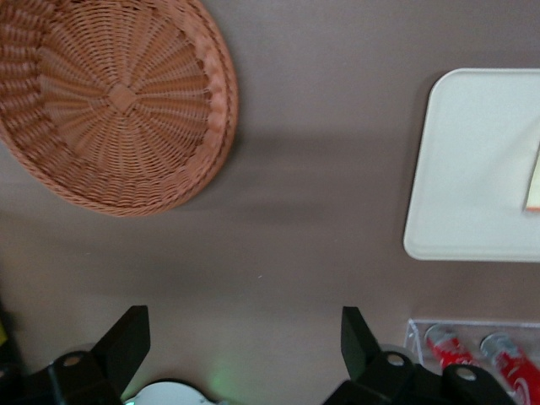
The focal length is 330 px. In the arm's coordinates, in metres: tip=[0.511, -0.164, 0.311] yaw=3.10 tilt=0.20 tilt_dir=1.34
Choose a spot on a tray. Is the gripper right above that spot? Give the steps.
Tray: at (472, 169)
Where the gripper would land: (270, 164)
Offset right in the image ≈ 0.276 m
Offset up in the image ≈ -0.005 m
Image right, in the arm's axes = (cos(yaw), sin(yaw)) = (cos(3.10), sin(3.10)) = (-0.999, 0.042)
Image up, in the arm's axes = (-sin(yaw), cos(yaw)) = (-0.042, -0.999)
Move = offset right * image right + offset up * image up = 0.276 * (-0.999, 0.042) + (-0.005) * (-0.042, -0.999) = (-0.276, 0.017) m
Target = tip + move = (0.511, -0.164) + (-0.276, 0.017) = (0.235, -0.147) m
Distance to move = sqrt((-0.276)^2 + 0.017^2) = 0.277 m
Lined up (within 0.02 m)? 0.277 >= 0.02, so no
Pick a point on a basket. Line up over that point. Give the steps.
Basket: at (118, 101)
Where the gripper would land: (270, 164)
Offset right in the image ≈ -0.193 m
Offset up in the image ≈ 0.085 m
Image right, in the arm's axes = (cos(yaw), sin(yaw)) = (cos(3.10), sin(3.10)) = (-0.999, 0.042)
Image up, in the arm's axes = (-sin(yaw), cos(yaw)) = (-0.042, -0.999)
Move = offset right * image right + offset up * image up = -0.193 * (-0.999, 0.042) + 0.085 * (-0.042, -0.999) = (0.189, -0.093) m
Target = tip + move = (0.511, -0.164) + (0.189, -0.093) = (0.700, -0.257) m
Distance to move = sqrt(0.189^2 + (-0.093)^2) = 0.211 m
Lined up before the move (within 0.02 m)? 0.211 >= 0.02, so no
